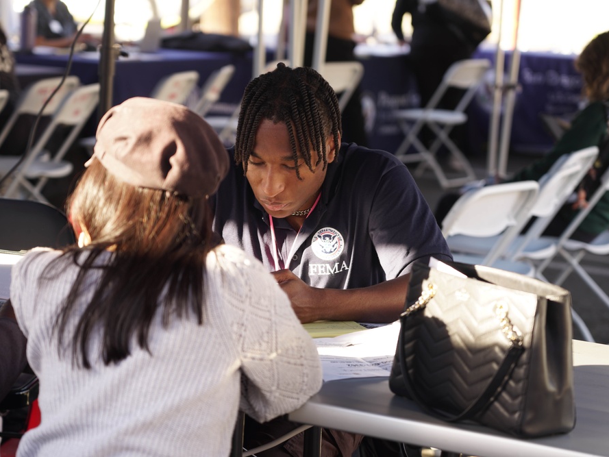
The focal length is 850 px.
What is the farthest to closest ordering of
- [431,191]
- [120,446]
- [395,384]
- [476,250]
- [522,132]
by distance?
[522,132] → [431,191] → [476,250] → [395,384] → [120,446]

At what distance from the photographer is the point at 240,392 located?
1.29 meters

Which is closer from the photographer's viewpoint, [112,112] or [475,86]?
[112,112]

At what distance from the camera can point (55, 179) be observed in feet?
18.7

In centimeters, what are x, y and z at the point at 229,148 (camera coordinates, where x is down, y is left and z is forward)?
(-20, 19, 209)

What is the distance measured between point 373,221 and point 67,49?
4.64 metres

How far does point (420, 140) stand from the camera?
830 centimetres

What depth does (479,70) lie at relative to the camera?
7372 millimetres

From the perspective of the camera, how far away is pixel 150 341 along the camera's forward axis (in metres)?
1.16

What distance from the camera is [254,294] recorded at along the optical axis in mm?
1194

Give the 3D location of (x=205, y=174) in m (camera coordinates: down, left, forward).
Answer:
(-0.07, 0.14, 1.18)

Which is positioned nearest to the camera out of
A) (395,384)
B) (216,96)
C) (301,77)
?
(395,384)

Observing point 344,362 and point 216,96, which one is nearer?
point 344,362

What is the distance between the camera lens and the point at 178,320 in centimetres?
116

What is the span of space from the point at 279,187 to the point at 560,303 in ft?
2.55

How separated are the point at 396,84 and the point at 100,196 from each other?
22.0 ft

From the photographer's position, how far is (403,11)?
761cm

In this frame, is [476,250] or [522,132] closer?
[476,250]

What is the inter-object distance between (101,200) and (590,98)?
3228 mm

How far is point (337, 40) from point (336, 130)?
177 inches

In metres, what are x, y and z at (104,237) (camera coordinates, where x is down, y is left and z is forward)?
(0.01, 0.28, 1.20)

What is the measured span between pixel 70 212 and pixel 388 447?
97 cm

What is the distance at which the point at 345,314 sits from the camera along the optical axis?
5.70ft
